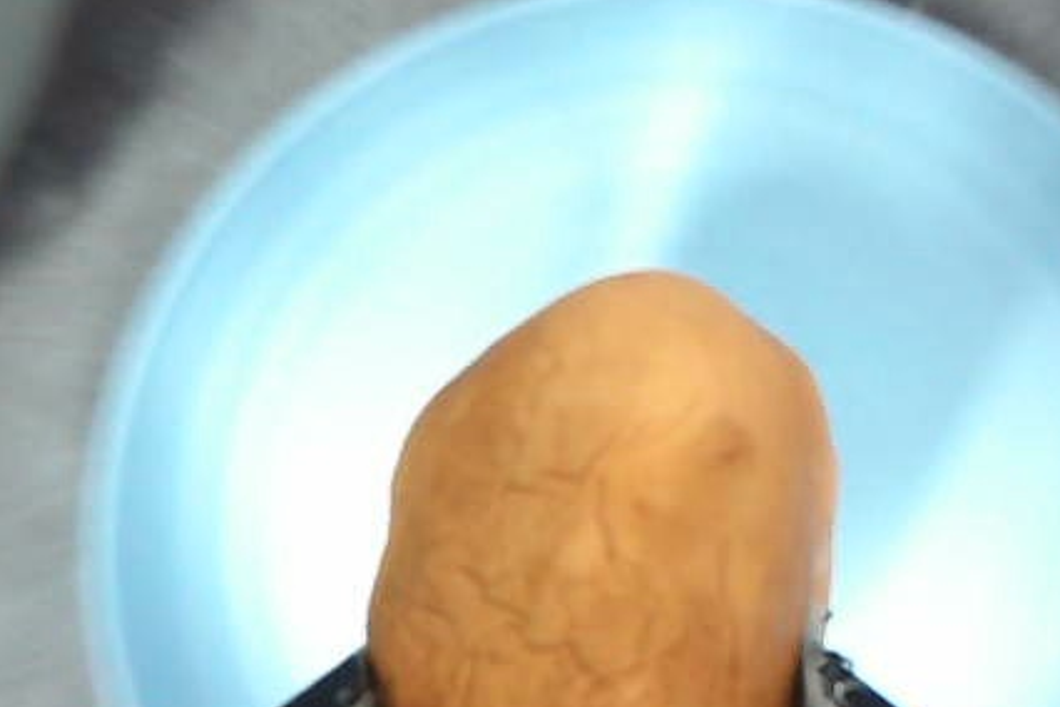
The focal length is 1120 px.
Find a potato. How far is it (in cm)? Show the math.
Pixel: (600, 596)
Edges: (368, 623), (794, 689)
Size in pixels = √((794 − 368)² + (689 − 623)²) = 431 px
True size ≈ 4.6 cm
Distance from the camera = focal length × true size / size in pixels = 1120 × 4.6 / 431 = 12.0 cm
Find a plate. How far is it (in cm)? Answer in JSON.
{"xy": [1058, 563], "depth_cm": 21.1}
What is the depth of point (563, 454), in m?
0.116
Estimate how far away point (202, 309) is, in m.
0.192
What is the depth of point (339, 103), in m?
0.182
